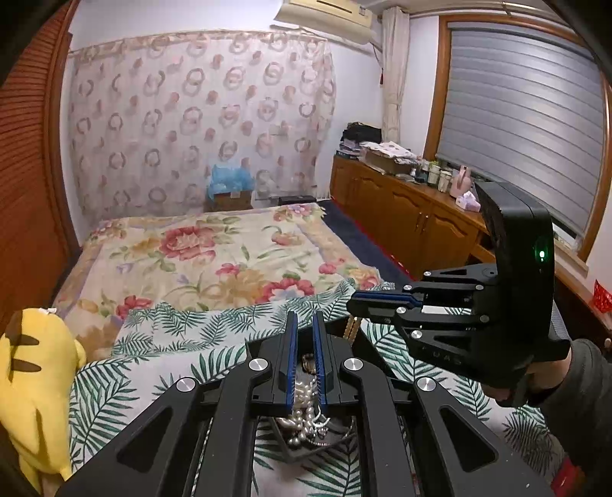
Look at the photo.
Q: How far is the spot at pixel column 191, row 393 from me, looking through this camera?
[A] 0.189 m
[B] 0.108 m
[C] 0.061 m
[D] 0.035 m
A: C
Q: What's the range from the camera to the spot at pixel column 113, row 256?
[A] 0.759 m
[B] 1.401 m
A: A
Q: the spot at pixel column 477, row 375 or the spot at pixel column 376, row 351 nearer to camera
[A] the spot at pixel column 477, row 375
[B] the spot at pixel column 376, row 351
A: A
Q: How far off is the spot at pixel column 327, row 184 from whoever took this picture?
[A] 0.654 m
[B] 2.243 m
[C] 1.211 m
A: B
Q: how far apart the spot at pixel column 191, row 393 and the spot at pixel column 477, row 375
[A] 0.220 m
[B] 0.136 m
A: B
